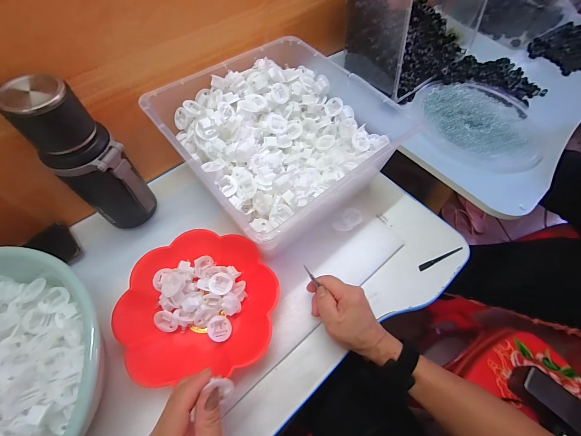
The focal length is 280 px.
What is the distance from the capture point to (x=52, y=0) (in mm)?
281

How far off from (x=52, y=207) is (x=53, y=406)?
284 mm

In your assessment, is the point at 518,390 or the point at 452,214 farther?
the point at 452,214

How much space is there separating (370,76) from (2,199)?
623 millimetres

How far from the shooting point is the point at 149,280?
0.38m

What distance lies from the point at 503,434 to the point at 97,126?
0.56 meters

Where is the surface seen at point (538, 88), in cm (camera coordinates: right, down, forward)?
(51.9, -27.1, 57.5)

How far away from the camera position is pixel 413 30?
1.922ft

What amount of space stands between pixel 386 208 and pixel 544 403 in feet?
1.48

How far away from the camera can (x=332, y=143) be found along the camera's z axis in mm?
453

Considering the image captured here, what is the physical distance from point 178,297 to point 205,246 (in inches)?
3.07

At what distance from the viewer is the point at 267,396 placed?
35.4 centimetres

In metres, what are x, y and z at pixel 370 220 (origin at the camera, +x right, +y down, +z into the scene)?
(0.136, 0.004, 0.467)

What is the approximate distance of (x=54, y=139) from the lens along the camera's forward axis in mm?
297

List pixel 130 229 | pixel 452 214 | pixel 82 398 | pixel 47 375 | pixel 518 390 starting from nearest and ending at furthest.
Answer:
pixel 82 398, pixel 47 375, pixel 130 229, pixel 518 390, pixel 452 214

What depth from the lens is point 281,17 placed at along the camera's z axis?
473 mm

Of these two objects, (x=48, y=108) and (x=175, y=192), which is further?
(x=175, y=192)

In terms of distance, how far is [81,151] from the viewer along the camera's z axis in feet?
1.06

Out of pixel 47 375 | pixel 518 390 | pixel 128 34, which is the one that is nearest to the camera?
pixel 47 375

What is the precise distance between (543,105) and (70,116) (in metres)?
0.80

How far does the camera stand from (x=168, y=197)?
48.1cm

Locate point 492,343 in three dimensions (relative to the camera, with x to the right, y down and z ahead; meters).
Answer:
(0.433, 0.268, 0.589)

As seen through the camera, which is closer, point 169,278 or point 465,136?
point 169,278
